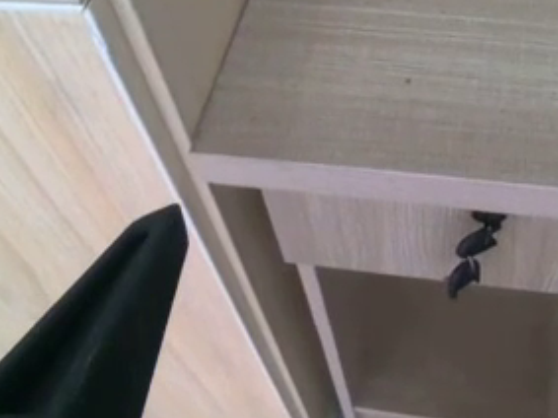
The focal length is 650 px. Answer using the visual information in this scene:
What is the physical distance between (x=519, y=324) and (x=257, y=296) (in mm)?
497

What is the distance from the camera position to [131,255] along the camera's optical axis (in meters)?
0.117

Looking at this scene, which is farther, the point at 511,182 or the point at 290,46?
the point at 290,46

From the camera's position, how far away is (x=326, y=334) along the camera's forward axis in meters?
0.638

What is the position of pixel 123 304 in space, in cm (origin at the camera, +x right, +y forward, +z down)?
(-2.4, 10.4, 1.5)

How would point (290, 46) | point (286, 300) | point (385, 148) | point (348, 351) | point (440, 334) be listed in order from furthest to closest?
point (440, 334), point (348, 351), point (286, 300), point (290, 46), point (385, 148)

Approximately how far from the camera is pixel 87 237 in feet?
1.505

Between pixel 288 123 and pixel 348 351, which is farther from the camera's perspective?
pixel 348 351

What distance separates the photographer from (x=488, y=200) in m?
0.345

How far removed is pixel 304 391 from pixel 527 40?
494 mm

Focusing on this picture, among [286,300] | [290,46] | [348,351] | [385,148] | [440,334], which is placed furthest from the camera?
[440,334]

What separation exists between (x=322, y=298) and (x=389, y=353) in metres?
0.350

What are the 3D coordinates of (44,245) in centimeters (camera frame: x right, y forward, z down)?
(-16.1, 48.0, 2.7)

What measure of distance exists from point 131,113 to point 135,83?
0.015 meters

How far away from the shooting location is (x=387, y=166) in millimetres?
350

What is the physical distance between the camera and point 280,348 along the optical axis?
0.625 m

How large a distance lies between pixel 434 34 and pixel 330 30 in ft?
0.216

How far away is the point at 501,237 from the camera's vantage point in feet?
1.291

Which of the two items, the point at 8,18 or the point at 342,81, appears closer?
the point at 8,18

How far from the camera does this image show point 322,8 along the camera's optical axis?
42.9 cm

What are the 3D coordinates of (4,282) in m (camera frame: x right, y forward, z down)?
(-0.215, 0.547, 0.060)

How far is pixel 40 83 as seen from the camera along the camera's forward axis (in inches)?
13.15

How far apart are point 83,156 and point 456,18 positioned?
23.9 centimetres
